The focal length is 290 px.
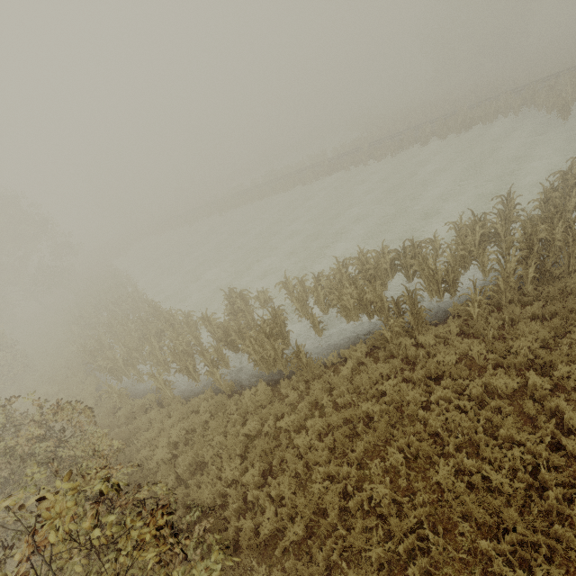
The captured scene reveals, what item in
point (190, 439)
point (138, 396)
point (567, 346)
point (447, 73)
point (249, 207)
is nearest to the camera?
point (567, 346)

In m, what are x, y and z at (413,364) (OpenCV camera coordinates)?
(3.66, 2.22, 8.39)

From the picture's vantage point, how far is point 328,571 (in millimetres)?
5461

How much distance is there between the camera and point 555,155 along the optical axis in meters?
16.3

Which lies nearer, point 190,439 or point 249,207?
point 190,439

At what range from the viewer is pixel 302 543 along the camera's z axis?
19.6ft

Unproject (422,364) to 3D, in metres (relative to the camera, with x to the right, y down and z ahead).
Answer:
(3.80, 2.18, 8.14)

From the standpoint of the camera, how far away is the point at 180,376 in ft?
41.2

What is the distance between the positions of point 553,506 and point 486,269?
707cm

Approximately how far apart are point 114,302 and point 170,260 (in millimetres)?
11376

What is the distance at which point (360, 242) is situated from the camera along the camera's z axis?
56.7ft

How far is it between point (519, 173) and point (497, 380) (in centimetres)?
1566

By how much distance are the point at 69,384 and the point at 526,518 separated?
1821cm

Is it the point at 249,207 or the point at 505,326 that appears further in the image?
the point at 249,207

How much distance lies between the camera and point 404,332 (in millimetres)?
8750

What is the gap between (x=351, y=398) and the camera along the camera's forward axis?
8.19m

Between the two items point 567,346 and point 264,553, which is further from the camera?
point 567,346

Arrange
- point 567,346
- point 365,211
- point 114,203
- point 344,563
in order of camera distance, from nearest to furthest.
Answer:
point 344,563, point 567,346, point 365,211, point 114,203

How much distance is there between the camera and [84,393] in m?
13.3

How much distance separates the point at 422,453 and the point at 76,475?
6.58 m
